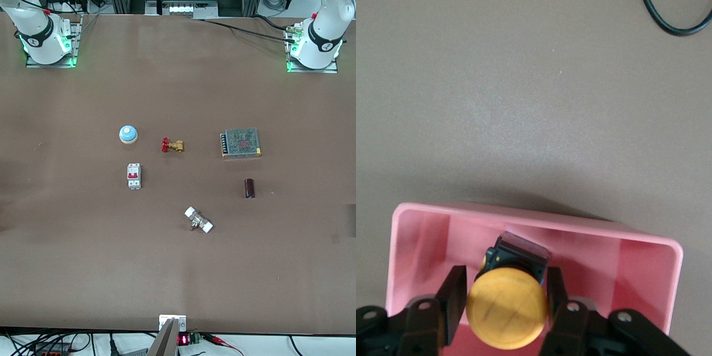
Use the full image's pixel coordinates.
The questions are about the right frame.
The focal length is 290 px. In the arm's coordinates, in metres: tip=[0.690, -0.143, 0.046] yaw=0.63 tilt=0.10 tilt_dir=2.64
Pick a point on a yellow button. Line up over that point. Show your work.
Yellow button: at (508, 307)
Spot straight below the gripper: (508, 283)
Gap right in the picture ~ 0.004 m
Gap up in the picture ~ 0.002 m
Picture right, in the arm's axes = (cos(yaw), sin(yaw)) = (cos(0.63), sin(0.63)) = (0.808, 0.589)
Picture up, in the arm's axes = (-sin(yaw), cos(yaw)) = (-0.589, 0.808)
Move = gap right * picture right + gap up * picture up = 0.004 * (0.808, 0.589) + 0.002 * (-0.589, 0.808) = (0.002, 0.004) m
Goal = tip + move = (0.690, -0.143) + (0.002, 0.004) = (0.692, -0.139) m
Distance to move = sqrt(0.002**2 + 0.004**2) = 0.004 m
Lined up to begin with (within 0.02 m)? 0.004 < 0.02, so yes
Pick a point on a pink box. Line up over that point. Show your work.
Pink box: at (659, 275)
Spot straight below the gripper: (508, 283)
Gap right in the picture ~ 0.083 m
Gap up in the picture ~ 0.007 m
Picture right, in the arm's axes = (cos(yaw), sin(yaw)) = (cos(0.63), sin(0.63)) = (0.808, 0.589)
Picture up, in the arm's axes = (-sin(yaw), cos(yaw)) = (-0.589, 0.808)
Move = gap right * picture right + gap up * picture up = 0.083 * (0.808, 0.589) + 0.007 * (-0.589, 0.808) = (0.063, 0.055) m
Goal = tip + move = (0.690, -0.143) + (0.063, 0.055) = (0.753, -0.088) m
Distance to move = sqrt(0.063**2 + 0.055**2) = 0.084 m
Lined up to begin with (within 0.02 m)? 0.084 >= 0.02, so no
